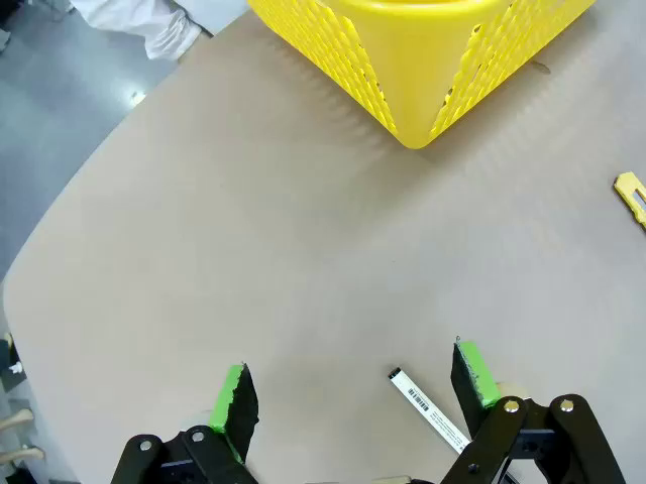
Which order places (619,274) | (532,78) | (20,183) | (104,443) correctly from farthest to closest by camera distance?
(20,183)
(104,443)
(532,78)
(619,274)

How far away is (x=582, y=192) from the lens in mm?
219

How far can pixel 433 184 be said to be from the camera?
0.244 metres

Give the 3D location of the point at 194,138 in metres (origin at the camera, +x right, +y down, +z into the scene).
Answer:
(-0.110, -0.092, 0.292)

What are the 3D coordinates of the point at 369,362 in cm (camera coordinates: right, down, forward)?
(3.2, 7.8, 23.6)

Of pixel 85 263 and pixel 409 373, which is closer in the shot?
pixel 409 373

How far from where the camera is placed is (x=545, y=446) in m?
0.079

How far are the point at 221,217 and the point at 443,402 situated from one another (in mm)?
211

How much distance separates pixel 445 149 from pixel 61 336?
0.396 metres

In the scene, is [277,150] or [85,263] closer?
[277,150]

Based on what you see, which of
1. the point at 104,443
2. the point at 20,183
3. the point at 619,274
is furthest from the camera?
the point at 20,183

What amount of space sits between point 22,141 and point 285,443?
98.54 inches

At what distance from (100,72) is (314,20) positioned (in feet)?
6.766

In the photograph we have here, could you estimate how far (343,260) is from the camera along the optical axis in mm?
250

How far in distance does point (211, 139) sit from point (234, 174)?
42mm

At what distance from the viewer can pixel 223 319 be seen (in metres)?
0.263

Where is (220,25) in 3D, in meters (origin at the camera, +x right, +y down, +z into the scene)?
(-0.154, -0.334, 0.469)

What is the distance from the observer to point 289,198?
0.870ft

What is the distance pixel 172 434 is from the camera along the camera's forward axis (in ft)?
0.848

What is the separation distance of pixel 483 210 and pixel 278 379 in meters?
0.187

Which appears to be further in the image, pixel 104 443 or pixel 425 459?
pixel 104 443

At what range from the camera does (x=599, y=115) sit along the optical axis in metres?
0.222

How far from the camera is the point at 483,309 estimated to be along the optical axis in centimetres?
22.5
